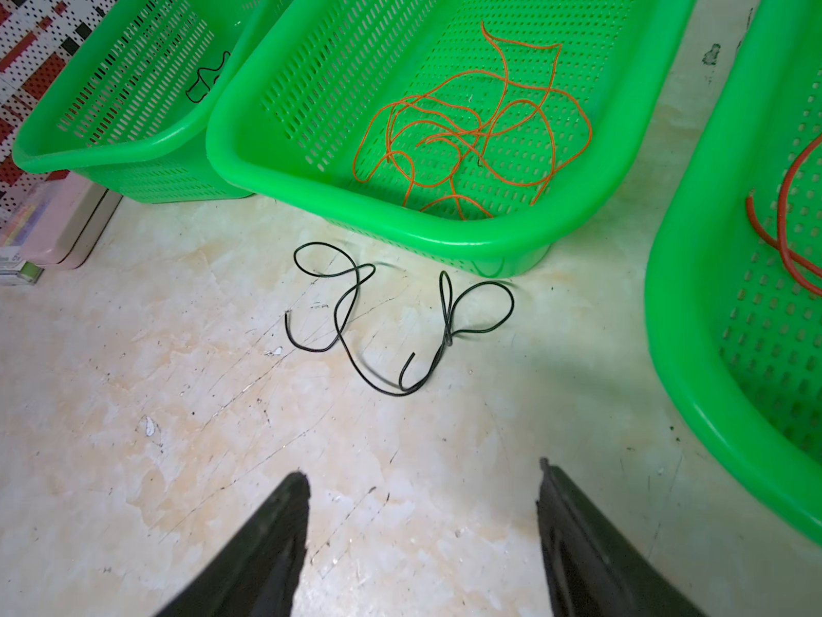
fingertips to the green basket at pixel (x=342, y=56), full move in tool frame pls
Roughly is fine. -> Move 7 centimeters left, 13 centimeters up and 30 centimeters forward.
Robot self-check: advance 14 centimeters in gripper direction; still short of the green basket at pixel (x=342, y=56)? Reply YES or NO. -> YES
